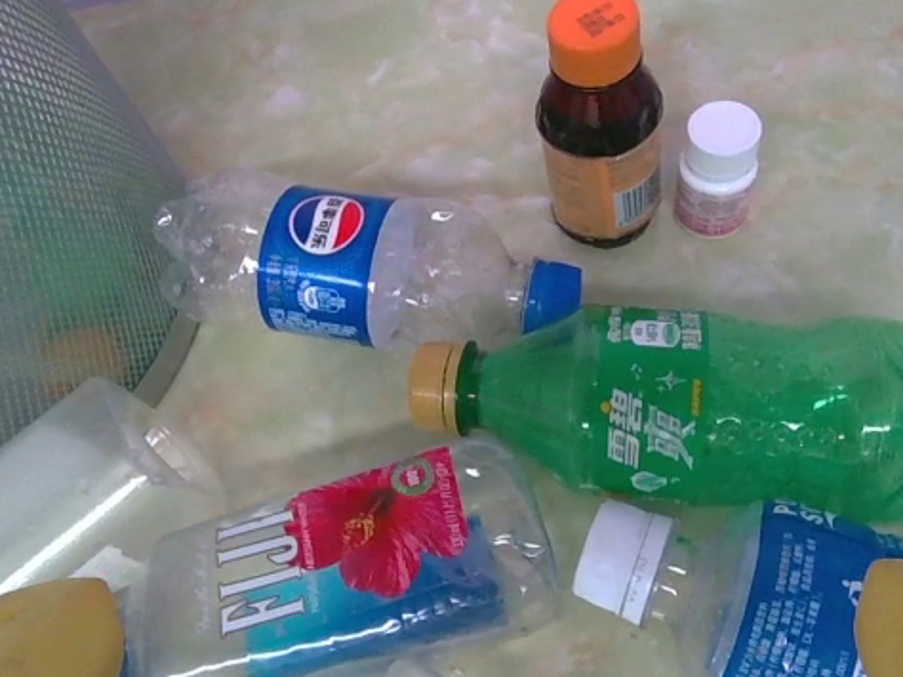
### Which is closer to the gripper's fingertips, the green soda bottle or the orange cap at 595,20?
The green soda bottle

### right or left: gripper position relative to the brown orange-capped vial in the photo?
Left

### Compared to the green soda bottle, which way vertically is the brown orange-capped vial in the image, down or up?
Up

